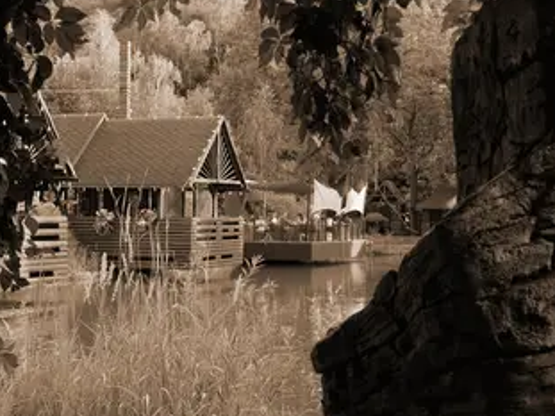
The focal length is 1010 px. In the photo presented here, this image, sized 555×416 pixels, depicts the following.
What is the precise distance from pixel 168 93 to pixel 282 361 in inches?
1713

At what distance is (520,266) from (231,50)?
175 feet

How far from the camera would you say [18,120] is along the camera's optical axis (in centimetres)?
276

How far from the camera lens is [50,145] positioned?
3.11m

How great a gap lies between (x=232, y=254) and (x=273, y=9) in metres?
28.4

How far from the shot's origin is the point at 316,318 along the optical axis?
1022 centimetres

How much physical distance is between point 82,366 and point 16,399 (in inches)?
18.1

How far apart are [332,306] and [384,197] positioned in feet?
138

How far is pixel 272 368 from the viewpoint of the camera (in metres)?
6.87

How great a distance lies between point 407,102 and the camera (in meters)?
46.9

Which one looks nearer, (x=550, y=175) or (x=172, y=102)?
(x=550, y=175)

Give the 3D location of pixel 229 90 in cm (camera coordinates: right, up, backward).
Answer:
(-246, 599, -5200)

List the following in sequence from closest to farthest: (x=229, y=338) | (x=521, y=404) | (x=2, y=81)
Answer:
(x=521, y=404), (x=2, y=81), (x=229, y=338)

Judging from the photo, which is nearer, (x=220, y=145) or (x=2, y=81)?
(x=2, y=81)

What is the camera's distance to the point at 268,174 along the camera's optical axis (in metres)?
49.2

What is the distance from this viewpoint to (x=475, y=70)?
76.0 inches

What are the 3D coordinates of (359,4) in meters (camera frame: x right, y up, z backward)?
(0.25, 0.63, -3.18)

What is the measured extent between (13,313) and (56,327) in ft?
7.78

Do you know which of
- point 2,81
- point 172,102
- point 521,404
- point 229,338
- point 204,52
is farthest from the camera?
point 204,52

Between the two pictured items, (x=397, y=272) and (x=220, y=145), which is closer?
(x=397, y=272)

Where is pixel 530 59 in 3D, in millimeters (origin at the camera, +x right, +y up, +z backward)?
(400, 233, -1621)

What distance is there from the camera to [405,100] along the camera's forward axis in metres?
46.7

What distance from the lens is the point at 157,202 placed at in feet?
109
